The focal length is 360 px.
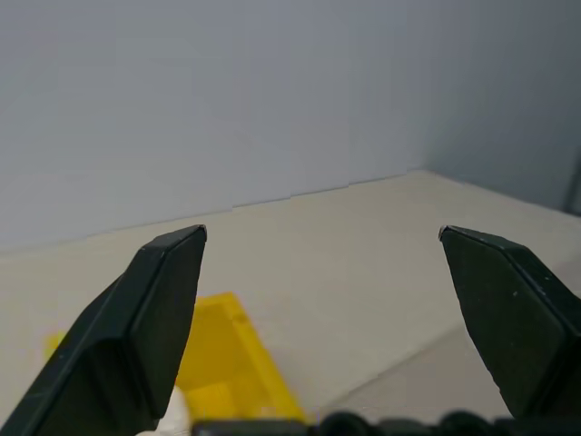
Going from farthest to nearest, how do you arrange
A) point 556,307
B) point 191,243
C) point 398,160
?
point 398,160
point 191,243
point 556,307

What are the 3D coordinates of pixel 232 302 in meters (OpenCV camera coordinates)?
(-0.040, 0.057, 0.247)

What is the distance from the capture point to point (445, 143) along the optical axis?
33.25 inches

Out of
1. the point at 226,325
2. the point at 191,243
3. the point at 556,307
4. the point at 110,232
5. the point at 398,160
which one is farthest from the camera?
the point at 398,160

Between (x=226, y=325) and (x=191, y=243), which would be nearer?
(x=191, y=243)

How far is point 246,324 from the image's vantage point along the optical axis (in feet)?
0.757

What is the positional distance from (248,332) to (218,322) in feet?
0.101

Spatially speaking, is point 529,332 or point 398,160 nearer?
point 529,332

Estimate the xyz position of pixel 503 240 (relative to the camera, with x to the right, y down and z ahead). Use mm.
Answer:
(48, 5, 81)

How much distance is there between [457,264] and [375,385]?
0.227 meters

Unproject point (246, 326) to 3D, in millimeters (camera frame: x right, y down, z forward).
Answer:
(-29, 68, 229)

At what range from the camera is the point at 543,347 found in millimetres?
63

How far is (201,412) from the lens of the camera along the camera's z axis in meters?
0.239

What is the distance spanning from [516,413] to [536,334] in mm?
18

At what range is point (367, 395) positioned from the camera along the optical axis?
0.275 m

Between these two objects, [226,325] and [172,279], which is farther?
[226,325]

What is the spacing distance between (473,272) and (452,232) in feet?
0.045

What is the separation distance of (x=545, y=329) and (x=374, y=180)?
72.5cm

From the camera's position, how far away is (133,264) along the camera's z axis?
73 millimetres

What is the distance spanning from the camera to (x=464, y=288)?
0.292ft

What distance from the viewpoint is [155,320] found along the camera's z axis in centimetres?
6.6

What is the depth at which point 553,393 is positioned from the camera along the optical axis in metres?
0.063
